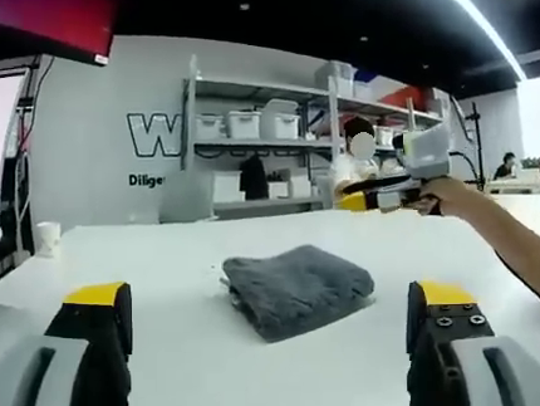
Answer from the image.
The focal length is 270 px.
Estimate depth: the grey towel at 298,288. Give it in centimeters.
35.8 centimeters
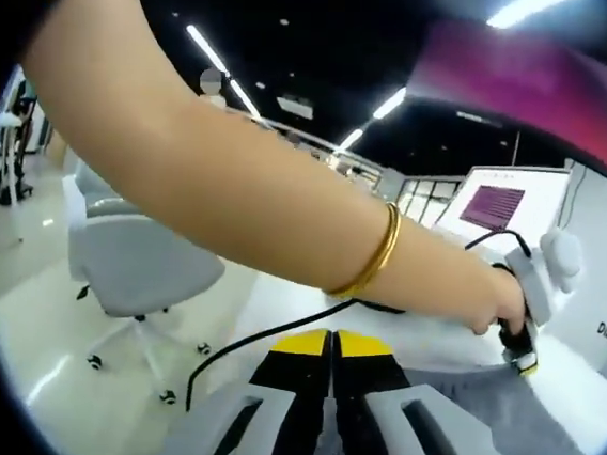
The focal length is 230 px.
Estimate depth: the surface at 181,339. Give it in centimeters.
89.9 centimeters
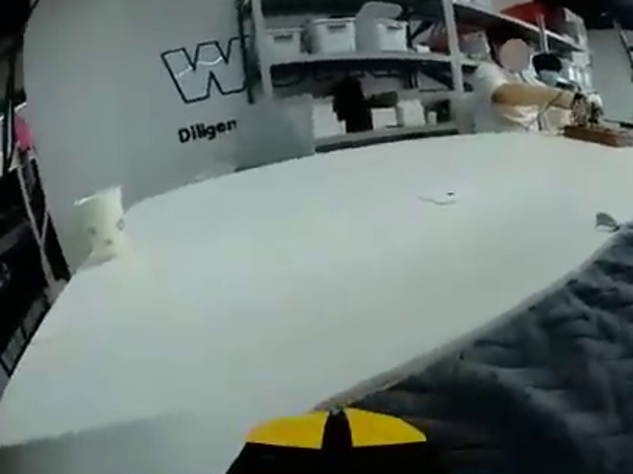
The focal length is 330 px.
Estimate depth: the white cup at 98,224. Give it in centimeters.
35.8 centimeters
